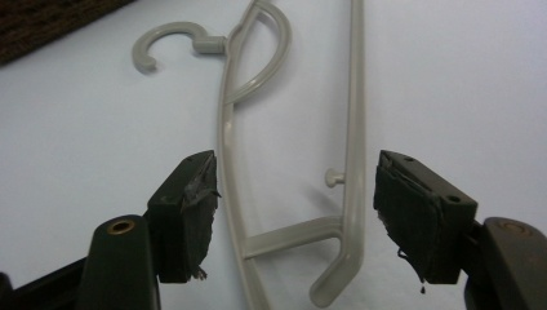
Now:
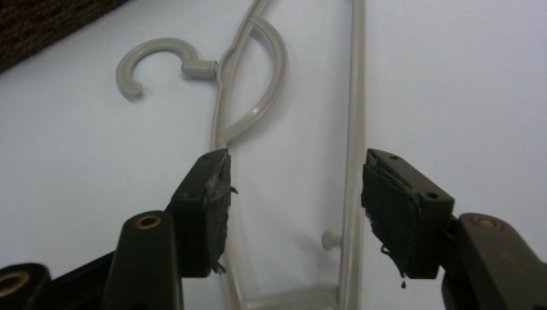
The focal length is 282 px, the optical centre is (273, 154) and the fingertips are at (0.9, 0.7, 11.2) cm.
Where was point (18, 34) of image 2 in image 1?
[46, 17]
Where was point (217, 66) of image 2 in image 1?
[225, 41]
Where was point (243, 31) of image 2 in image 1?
[250, 12]
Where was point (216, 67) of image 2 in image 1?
[224, 42]
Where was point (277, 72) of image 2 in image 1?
[280, 49]
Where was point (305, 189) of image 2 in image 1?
[308, 144]
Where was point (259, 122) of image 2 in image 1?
[264, 89]
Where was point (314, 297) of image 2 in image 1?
[317, 228]
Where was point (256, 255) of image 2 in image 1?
[260, 202]
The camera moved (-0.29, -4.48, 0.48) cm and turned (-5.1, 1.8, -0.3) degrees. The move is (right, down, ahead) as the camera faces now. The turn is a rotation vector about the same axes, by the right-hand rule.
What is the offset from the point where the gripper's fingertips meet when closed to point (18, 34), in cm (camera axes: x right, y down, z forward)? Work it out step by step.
Same point in image 1: (46, 17)
Lens distortion: small
With the camera's turn undone = (46, 17) rotated by (5.1, -1.8, 0.3) degrees = (20, -21)
Disparity in y = -21 - 34 = -55 px
Pixels from centre = -21 - 154 = -175 px
Depth = (focal length × move down - pixels from centre × move ahead) / disparity = (282 × (-4.48) - (-175) × 0.48) / (-55) = (-1263.36 - (-84)) / (-55) = -1179.36 / (-55) = 21.4 cm
Right of the camera ≈ -19.5 cm
Down from the camera ≈ -9.3 cm
From the fingertips = (right, down, depth) - fingertips = (-19.5, -9.3, 21.4) - (0.9, 0.7, 11.2) = (-20.4, -10.0, 10.2) cm
If I closed now, would that point be between the fingertips? no
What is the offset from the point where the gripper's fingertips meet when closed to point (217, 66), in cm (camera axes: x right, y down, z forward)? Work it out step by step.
Same point in image 1: (225, 41)
Lens distortion: small
With the camera's turn undone = (225, 41) rotated by (5.1, -1.8, 0.3) degrees = (214, 10)
Disparity in y = 10 - 66 = -56 px
Pixels from centre = 10 - 154 = -144 px
Depth = (focal length × move down - pixels from centre × move ahead) / disparity = (282 × (-4.48) - (-144) × 0.48) / (-56) = (-1263.36 - (-69.12)) / (-56) = -1194.24 / (-56) = 21.3 cm
Right of the camera = (x - centre x) × depth / focal length = (217 - 273) × 21.3 / 282 = -4.2 cm
Down from the camera = (y - centre y) × depth / focal length = (66 - 154) × 21.3 / 282 = -6.6 cm
From the fingertips = (right, down, depth) - fingertips = (-4.2, -6.6, 21.3) - (0.9, 0.7, 11.2) = (-5.1, -7.3, 10.1) cm
If I closed now, would that point be between the fingertips? no
